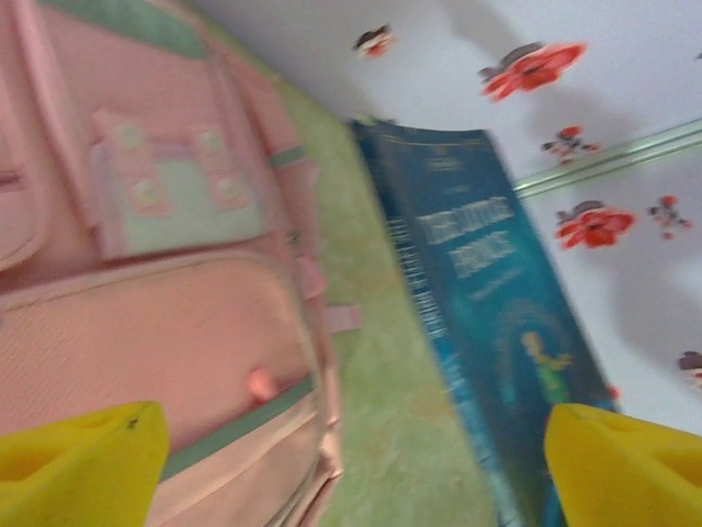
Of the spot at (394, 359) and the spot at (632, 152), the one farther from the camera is the spot at (632, 152).
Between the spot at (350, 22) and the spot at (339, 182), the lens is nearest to the spot at (350, 22).
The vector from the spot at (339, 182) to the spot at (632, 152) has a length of 20 inches.
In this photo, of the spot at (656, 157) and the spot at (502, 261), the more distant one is the spot at (656, 157).
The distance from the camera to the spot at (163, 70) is 11 inches.
